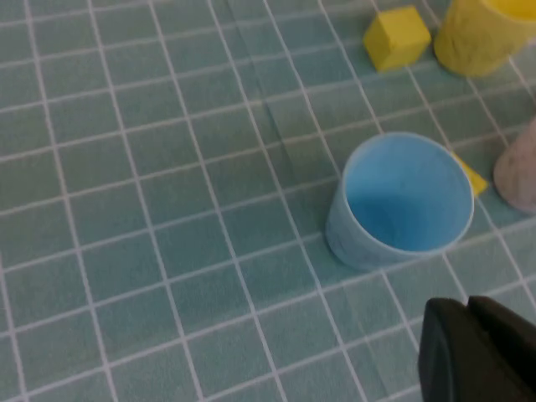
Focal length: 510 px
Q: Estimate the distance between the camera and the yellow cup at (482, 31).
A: Close to 0.381 m.
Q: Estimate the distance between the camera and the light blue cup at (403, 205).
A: Close to 0.349 m.
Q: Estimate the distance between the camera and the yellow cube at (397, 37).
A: Close to 0.399 m.
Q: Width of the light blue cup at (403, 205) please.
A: About 0.084 m, judging by the image.
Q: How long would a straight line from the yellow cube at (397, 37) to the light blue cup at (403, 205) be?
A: roughly 0.141 m
